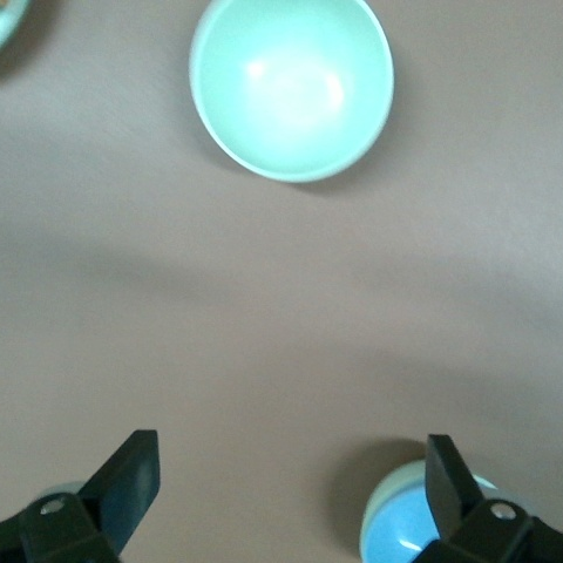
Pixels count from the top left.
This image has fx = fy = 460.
**Estimate how far the blue bowl at (412, 536) sits to the left or right of the gripper tips. Round it. Spell it out.**
Right by nine centimetres

**Project the fingertip-to-blue bowl at (412, 536) vector onto the approach axis: how long is it? Round it. Spell it out.**
Twenty-three centimetres

**In the eye-in-hand camera, how far vertically is the blue bowl at (412, 536) from the gripper's approach line? Round it. Spell it out.**
Down by nineteen centimetres

